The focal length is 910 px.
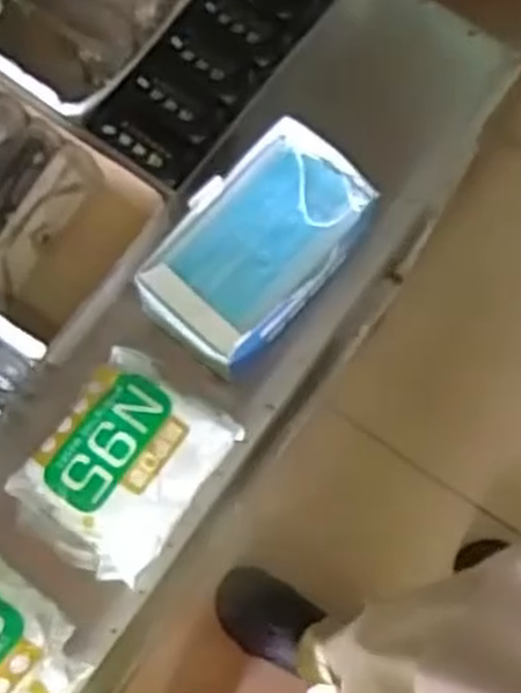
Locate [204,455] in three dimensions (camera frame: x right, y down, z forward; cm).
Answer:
(-4.2, 8.2, 68.0)

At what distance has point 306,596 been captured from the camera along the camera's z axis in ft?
4.733

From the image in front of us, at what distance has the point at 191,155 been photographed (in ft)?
2.481

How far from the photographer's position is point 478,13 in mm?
1833

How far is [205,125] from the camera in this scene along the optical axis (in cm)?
76.3

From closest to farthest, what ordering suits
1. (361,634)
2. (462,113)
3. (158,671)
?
(361,634) → (462,113) → (158,671)

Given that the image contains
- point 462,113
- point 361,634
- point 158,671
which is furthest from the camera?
point 158,671

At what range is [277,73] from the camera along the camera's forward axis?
0.770m

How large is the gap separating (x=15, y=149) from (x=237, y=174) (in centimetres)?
19.3

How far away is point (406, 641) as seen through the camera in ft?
2.097

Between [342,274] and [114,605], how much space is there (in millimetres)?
331

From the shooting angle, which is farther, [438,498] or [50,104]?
[438,498]

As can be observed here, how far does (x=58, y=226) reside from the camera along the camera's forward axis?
76.9 centimetres

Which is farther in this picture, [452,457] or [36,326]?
[452,457]

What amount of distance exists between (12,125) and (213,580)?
875 mm

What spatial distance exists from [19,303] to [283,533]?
0.807m

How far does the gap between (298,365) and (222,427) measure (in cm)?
10.9

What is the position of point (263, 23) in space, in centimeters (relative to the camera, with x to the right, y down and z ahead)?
(0.2, -26.5, 77.8)

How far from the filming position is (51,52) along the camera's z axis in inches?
32.94

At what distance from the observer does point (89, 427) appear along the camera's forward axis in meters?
0.669

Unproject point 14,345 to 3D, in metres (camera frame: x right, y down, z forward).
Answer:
(-0.194, 0.000, 0.718)

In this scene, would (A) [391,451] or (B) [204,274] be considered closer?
(B) [204,274]

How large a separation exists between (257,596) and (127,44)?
0.903 metres
